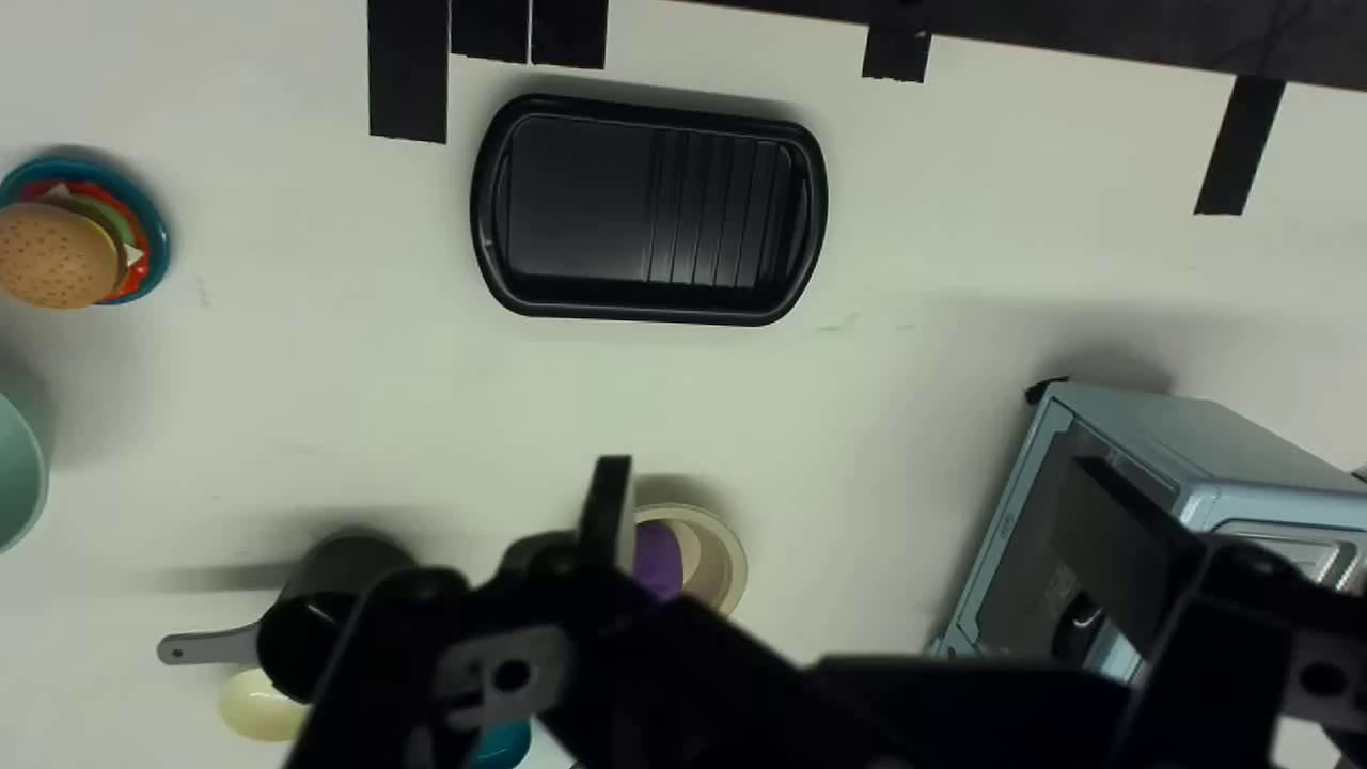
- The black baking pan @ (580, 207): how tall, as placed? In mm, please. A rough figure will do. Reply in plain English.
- It stands 25 millimeters high.
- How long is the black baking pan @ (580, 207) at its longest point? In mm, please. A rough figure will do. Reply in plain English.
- 254 millimeters or so.
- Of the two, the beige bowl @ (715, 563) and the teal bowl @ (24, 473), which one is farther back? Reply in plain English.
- The beige bowl is the more distant one.
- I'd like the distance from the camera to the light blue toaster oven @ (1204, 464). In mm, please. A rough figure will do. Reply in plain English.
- Its depth is about 553 millimeters.
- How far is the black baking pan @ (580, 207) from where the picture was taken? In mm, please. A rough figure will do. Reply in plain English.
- Looks like 572 millimeters.
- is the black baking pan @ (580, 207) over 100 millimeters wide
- yes
